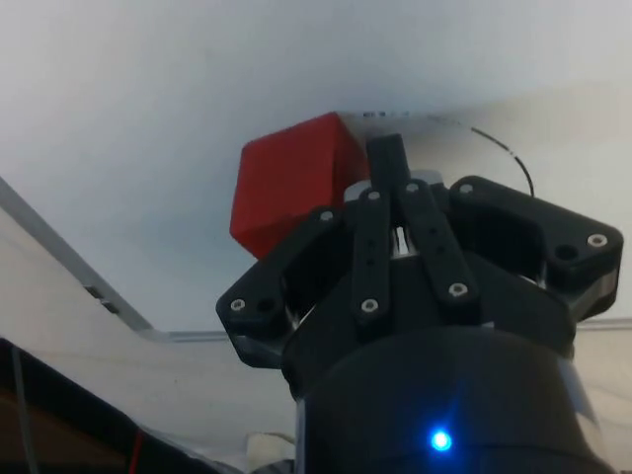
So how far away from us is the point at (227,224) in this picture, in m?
It's about 0.338 m away.
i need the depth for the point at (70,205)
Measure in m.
It's roughly 0.336 m from the lens.
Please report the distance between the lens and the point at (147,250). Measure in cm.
37.0 cm from the camera.
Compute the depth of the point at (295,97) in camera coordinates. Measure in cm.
About 25.3 cm from the camera.
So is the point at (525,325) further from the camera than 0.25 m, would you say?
no
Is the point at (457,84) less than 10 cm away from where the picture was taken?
no
